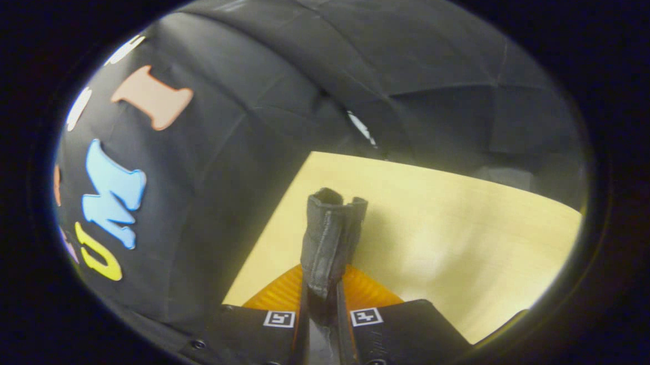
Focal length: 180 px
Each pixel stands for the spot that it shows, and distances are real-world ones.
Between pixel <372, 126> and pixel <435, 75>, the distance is 0.295 m.
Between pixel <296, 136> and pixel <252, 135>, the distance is 0.147 m.
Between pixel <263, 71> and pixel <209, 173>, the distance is 0.381 m.
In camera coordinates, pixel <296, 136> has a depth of 0.571 m.
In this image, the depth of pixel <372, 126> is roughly 0.551 m.
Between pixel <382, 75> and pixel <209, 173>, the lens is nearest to pixel <382, 75>.
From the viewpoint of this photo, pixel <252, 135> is 0.492 m away.
